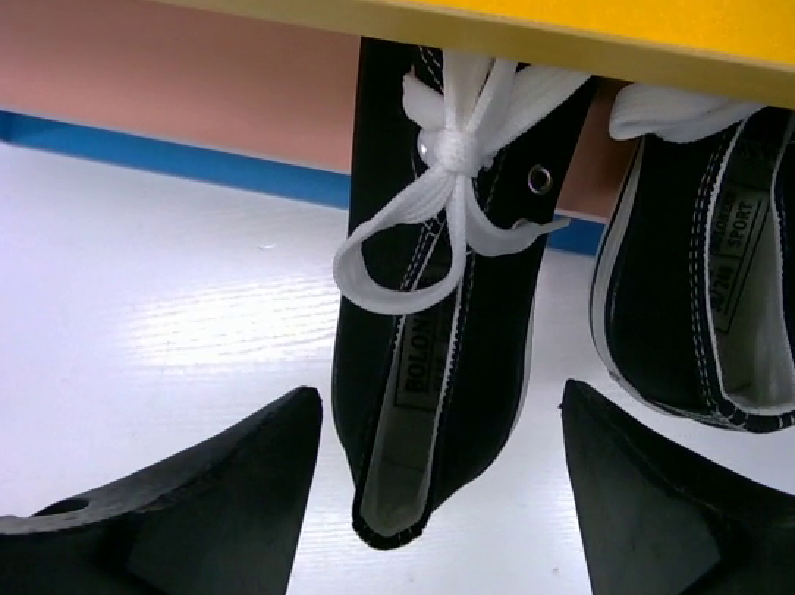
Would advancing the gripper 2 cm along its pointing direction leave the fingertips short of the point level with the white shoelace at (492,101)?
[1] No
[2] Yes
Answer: 2
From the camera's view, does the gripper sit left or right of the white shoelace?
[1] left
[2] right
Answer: 1
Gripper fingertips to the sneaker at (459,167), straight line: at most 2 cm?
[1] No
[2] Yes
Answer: 1
